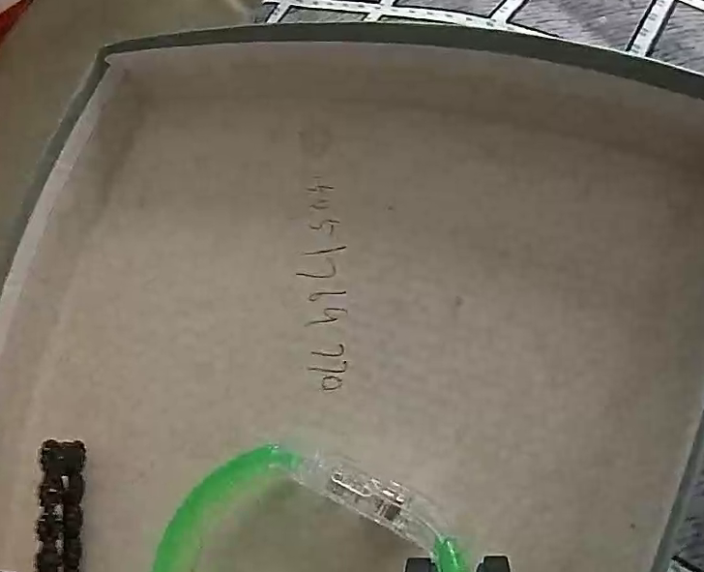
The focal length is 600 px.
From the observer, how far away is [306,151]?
0.17 meters

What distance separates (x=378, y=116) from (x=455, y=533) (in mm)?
113

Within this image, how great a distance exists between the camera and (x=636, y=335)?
0.12 meters

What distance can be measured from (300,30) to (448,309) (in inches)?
3.49

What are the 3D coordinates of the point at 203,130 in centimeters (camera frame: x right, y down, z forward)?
(-5.0, -5.4, 19.3)

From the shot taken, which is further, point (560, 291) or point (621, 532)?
point (560, 291)

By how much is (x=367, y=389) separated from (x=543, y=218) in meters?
0.06

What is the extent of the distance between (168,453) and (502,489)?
95 millimetres

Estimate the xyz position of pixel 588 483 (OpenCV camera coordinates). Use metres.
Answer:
(0.051, 0.042, 0.117)

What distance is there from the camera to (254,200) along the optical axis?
0.577 feet

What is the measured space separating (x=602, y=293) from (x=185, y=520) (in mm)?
116

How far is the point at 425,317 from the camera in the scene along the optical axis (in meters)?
0.14

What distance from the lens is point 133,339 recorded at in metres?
0.18

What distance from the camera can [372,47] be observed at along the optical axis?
0.490 ft

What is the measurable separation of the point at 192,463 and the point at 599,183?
0.426 feet

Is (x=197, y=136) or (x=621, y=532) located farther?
(x=197, y=136)

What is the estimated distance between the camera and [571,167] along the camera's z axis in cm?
13.9

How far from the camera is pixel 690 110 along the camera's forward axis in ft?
0.37

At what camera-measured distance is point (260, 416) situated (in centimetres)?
15.3

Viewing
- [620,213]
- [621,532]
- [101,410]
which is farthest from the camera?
[101,410]

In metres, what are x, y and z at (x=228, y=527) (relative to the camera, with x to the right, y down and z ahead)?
(-0.035, 0.062, 0.147)

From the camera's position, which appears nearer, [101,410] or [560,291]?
[560,291]

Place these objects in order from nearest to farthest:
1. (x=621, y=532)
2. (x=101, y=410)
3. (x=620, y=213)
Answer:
(x=621, y=532) → (x=620, y=213) → (x=101, y=410)
